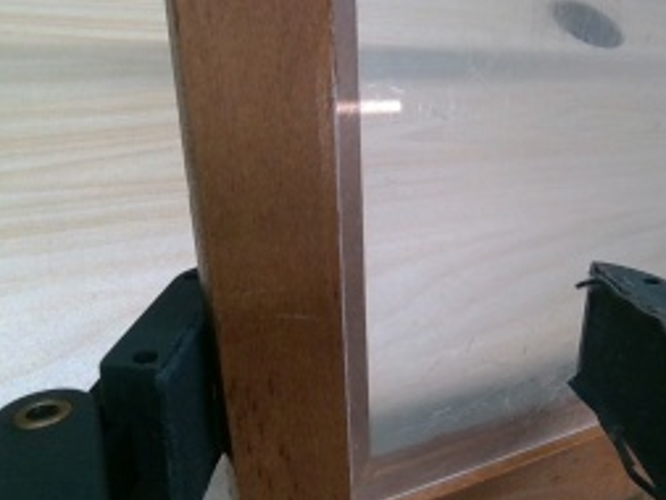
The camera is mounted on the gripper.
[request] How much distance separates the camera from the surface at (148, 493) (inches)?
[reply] Somewhere near 2.8 in.
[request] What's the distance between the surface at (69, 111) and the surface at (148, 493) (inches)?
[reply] Just about 6.8 in.
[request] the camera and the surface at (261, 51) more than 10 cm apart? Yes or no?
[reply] No
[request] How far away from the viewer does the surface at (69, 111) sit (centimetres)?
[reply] Its depth is about 20.7 cm.
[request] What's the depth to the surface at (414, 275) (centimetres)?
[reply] It's 19.9 cm away.
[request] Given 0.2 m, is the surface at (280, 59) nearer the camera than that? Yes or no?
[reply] Yes
